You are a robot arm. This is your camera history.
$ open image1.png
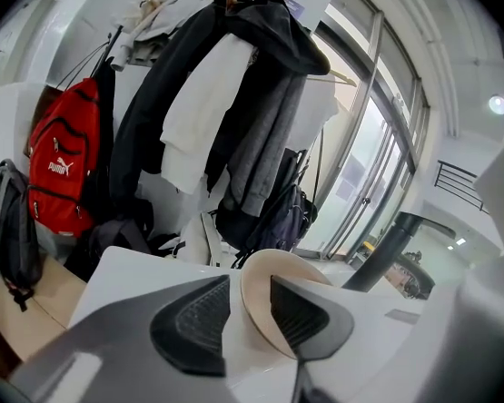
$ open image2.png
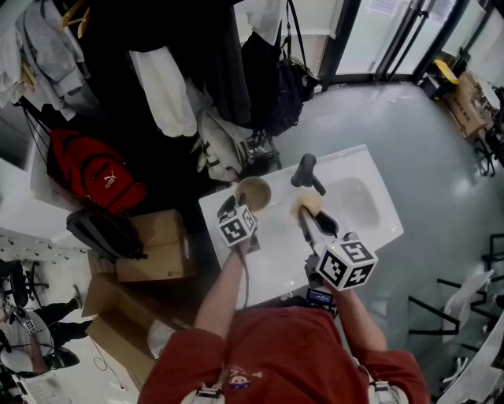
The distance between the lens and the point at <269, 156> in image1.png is 0.41 m.
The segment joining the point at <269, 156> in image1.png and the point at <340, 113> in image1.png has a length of 1.47 m.
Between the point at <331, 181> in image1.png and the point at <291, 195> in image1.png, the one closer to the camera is the point at <291, 195> in image1.png.
